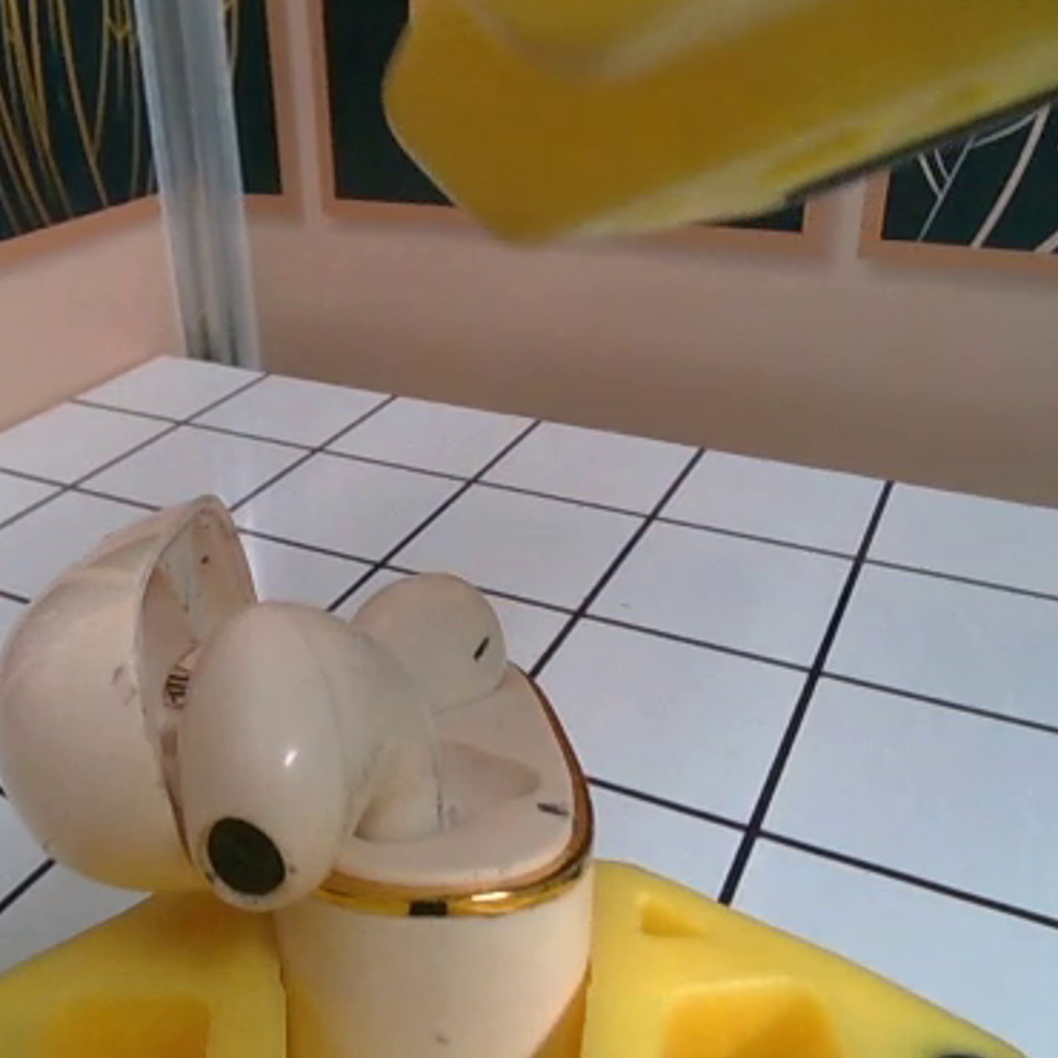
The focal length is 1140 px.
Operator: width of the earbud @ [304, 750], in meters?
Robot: The earbud @ [304, 750]: about 0.016 meters.
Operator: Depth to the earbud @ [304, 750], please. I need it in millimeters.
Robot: Its depth is about 61 millimeters.
